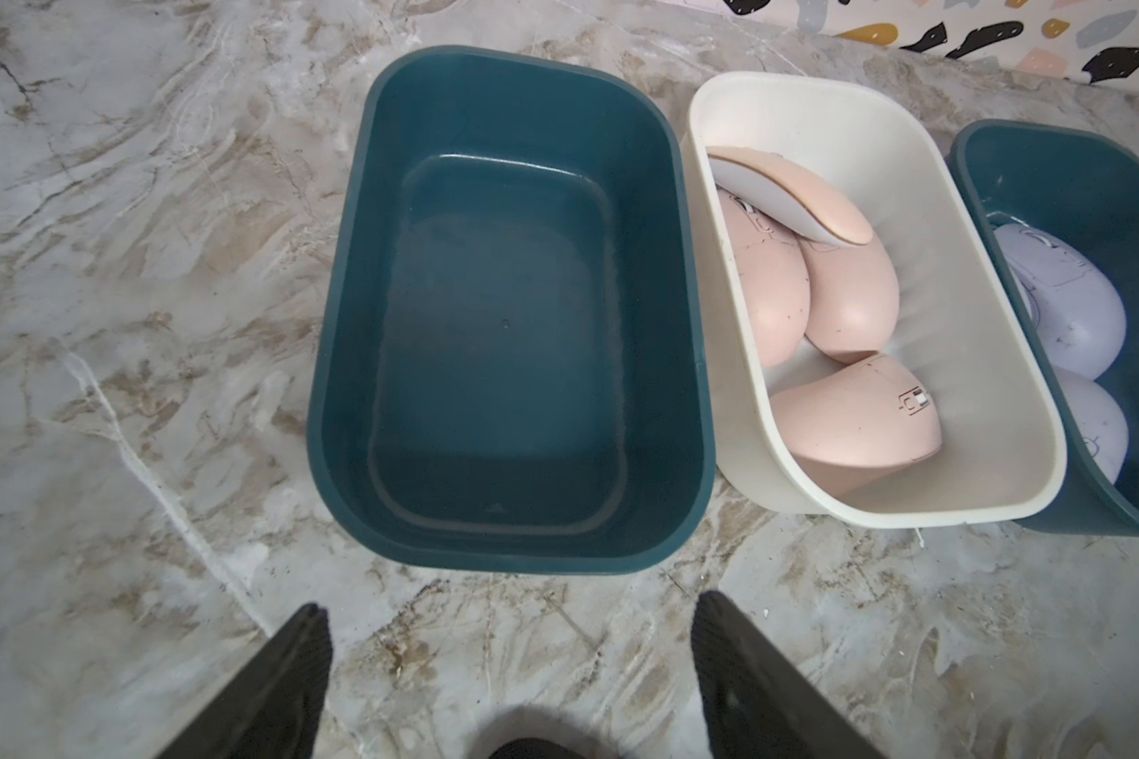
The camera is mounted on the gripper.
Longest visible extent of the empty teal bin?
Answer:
24 centimetres
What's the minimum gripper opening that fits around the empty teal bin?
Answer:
16 centimetres
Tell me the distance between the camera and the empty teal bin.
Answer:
19 centimetres
